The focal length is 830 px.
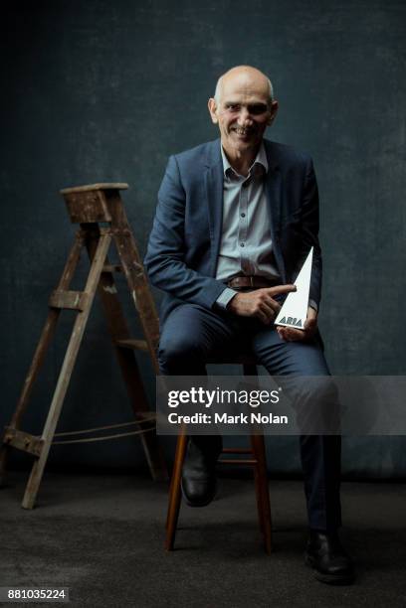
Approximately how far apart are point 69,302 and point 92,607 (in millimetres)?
1531

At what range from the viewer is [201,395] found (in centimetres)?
275

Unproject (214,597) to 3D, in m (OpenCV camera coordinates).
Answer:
(0.03, 0.83, 2.36)

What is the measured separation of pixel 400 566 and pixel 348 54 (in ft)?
7.14

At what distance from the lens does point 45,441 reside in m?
3.39

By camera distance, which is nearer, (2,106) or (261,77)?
(261,77)

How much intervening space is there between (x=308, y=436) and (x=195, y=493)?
0.46 metres

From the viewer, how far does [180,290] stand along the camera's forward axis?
279 cm

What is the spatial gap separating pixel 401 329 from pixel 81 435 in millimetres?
1564

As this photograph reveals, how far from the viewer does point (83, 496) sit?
350cm

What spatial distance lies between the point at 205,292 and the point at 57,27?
175 cm

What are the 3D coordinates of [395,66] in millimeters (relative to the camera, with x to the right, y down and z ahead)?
(840, -1040, 3639)

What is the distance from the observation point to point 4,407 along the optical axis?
3967 millimetres

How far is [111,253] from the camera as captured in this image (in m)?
3.89

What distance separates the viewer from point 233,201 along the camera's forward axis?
2900mm

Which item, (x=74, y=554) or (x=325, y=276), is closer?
(x=74, y=554)

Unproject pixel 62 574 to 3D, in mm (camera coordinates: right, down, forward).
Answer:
(-430, 827, 2545)

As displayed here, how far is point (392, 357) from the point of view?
3.72m

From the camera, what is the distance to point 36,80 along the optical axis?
3.85m

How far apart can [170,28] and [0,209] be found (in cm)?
114
